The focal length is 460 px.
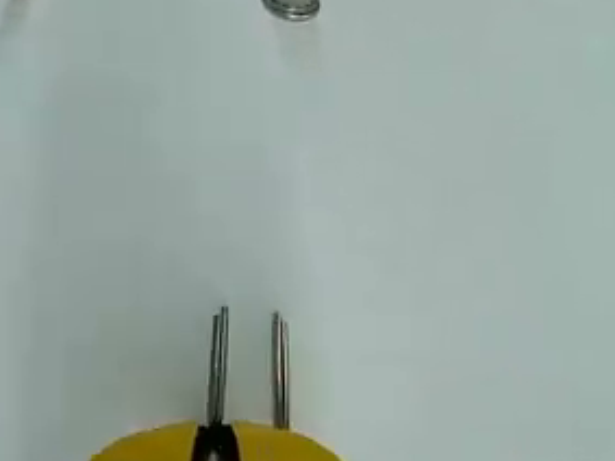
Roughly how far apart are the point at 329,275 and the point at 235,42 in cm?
10.2

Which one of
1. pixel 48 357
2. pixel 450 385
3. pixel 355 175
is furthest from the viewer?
pixel 355 175

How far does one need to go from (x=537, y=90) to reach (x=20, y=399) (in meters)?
0.263

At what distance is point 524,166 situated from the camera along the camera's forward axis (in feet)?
0.624

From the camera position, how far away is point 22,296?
120 millimetres

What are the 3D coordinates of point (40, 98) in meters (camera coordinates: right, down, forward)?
(-0.098, -0.050, 0.147)

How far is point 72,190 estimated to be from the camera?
0.137 meters

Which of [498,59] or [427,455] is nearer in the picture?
[427,455]

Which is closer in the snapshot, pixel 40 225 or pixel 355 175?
pixel 40 225

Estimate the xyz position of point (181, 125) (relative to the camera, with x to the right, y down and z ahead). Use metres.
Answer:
(-0.044, -0.038, 0.156)

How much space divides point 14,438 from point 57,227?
0.069 metres

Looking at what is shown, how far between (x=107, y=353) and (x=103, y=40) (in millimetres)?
125

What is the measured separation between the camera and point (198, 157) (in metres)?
0.152

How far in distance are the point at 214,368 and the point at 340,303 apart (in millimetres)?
44

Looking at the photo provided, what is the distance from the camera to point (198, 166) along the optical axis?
0.151 metres

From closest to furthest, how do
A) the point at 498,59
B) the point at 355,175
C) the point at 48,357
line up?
the point at 48,357, the point at 355,175, the point at 498,59

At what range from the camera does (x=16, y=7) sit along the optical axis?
16.1 cm

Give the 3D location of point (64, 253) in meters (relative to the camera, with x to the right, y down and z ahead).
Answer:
(-0.075, 0.008, 0.128)

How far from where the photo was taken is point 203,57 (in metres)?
0.170

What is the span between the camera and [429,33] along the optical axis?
0.687ft

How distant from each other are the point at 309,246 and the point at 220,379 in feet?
0.167

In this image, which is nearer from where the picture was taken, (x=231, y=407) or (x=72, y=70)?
(x=231, y=407)

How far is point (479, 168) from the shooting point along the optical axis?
0.182 metres
